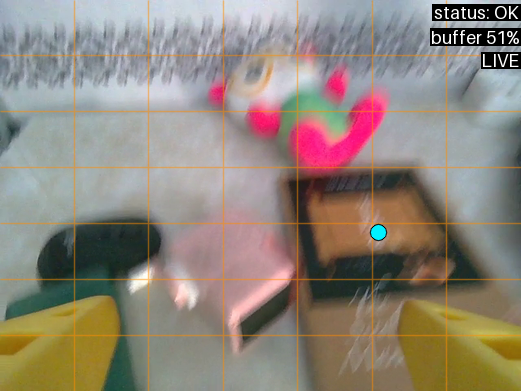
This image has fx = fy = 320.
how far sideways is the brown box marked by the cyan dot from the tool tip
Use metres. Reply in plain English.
Roughly 0.10 m right.

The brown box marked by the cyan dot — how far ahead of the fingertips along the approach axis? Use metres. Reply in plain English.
Estimated 0.17 m.

